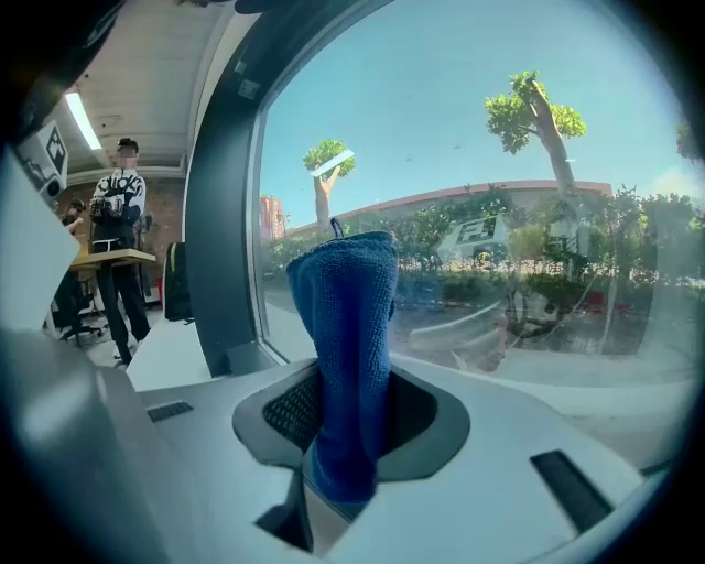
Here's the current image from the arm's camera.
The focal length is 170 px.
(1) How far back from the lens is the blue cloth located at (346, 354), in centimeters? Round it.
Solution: Roughly 8 cm.
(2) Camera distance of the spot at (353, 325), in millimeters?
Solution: Somewhere near 77 mm.
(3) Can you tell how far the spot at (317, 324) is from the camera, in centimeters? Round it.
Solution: Roughly 8 cm from the viewpoint.
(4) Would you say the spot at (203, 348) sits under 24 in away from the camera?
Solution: yes
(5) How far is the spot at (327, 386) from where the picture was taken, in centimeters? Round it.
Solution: Close to 8 cm.
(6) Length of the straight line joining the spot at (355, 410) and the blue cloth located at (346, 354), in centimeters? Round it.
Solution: Somewhere around 3 cm.
